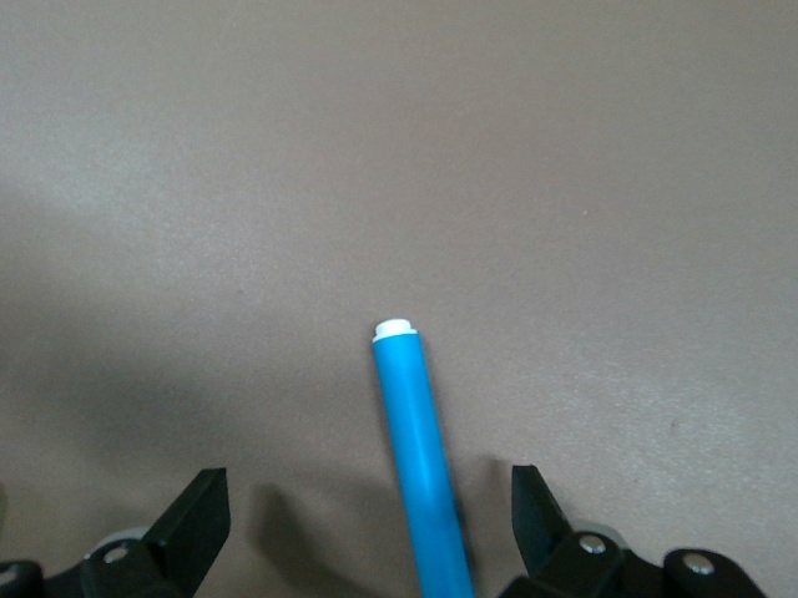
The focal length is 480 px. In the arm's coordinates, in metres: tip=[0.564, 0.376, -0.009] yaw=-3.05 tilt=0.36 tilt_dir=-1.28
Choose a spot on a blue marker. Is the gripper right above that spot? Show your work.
Blue marker: at (437, 538)
Spot straight below the gripper: (370, 476)
Error right in the image ≈ 0.023 m
Error up in the image ≈ -0.016 m
Image right, in the arm's axes = (cos(yaw), sin(yaw)) = (cos(-3.05), sin(-3.05)) = (-0.996, -0.091)
Image up, in the arm's axes = (-sin(yaw), cos(yaw)) = (0.091, -0.996)
Move = error right × image right + error up × image up = 0.023 × (-0.996, -0.091) + (-0.016) × (0.091, -0.996) = (-0.024, 0.014) m
Goal = tip + move = (0.564, 0.376) + (-0.024, 0.014) = (0.540, 0.390) m
Distance to move = √((-0.024)² + 0.014²) = 0.028 m
Lined up (within 0.02 m)? 0.028 ≥ 0.02, so no
